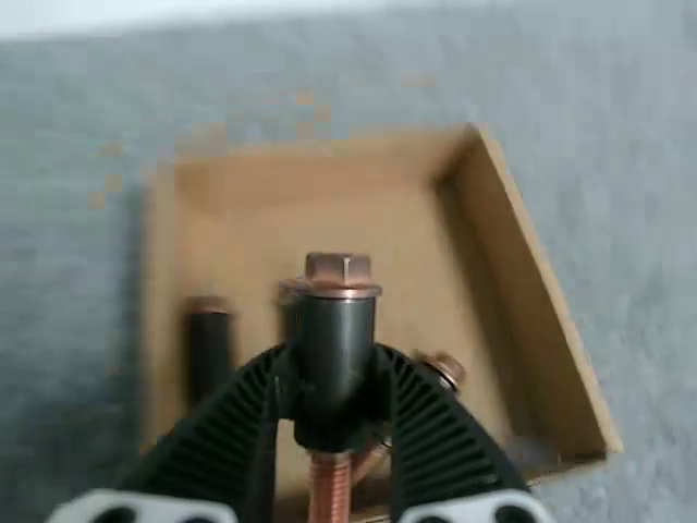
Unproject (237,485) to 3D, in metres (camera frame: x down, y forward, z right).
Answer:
(0.037, 0.081, -0.020)

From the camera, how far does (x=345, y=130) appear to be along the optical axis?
305 mm

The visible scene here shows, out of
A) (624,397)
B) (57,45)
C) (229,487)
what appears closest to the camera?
(229,487)

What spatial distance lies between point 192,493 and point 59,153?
265 mm

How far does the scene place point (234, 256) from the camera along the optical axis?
0.25 meters

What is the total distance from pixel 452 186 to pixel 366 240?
0.06 meters

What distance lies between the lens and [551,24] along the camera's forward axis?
0.38 m

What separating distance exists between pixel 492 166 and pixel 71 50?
28.5 centimetres

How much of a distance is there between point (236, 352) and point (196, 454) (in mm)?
138

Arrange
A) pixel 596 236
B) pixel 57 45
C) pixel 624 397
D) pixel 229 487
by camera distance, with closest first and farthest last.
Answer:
pixel 229 487, pixel 624 397, pixel 596 236, pixel 57 45

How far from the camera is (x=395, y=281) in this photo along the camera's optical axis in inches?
9.76

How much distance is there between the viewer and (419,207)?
273 mm

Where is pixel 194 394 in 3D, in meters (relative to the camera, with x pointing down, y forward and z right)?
(0.053, 0.196, -0.066)

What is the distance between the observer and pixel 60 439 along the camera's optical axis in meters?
0.20

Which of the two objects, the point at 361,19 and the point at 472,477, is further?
the point at 361,19

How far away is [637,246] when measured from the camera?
27.0cm

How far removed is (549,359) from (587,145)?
0.16 metres

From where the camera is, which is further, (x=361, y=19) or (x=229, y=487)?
(x=361, y=19)

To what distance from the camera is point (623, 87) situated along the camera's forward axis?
34.4 centimetres

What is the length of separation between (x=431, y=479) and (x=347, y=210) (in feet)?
0.64

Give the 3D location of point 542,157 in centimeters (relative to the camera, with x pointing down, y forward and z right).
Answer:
(-6.5, 30.4, 11.2)

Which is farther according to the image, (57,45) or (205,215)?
(57,45)

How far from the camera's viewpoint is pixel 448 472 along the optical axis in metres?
0.09
